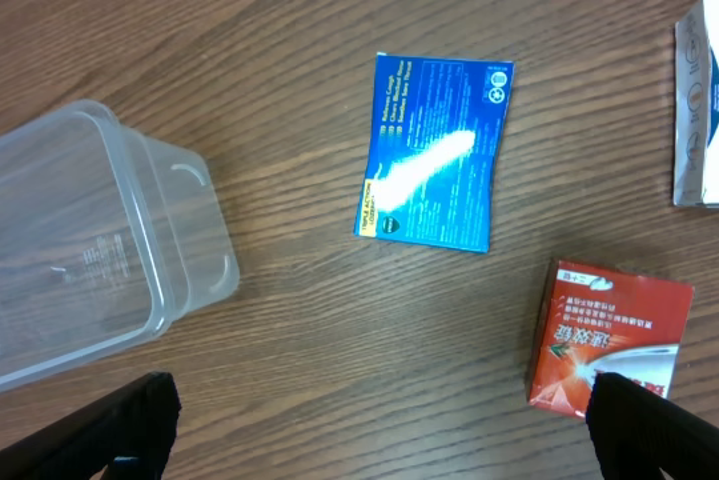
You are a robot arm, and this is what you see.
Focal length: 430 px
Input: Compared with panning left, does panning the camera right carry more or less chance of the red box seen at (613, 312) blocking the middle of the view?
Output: More
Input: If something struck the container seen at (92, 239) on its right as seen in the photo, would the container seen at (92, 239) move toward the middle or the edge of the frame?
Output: The edge
